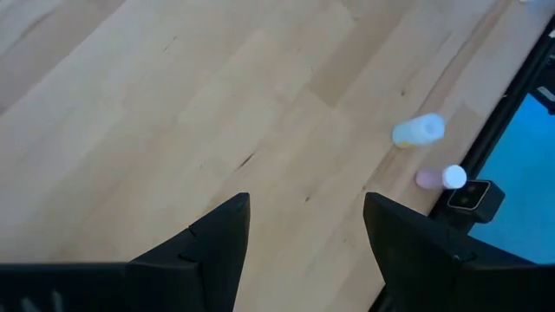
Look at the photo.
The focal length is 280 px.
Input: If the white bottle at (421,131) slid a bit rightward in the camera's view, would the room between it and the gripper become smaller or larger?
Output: Larger.
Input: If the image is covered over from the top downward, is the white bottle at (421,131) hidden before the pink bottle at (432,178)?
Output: Yes.
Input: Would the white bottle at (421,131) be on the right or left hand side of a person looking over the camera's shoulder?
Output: Right.
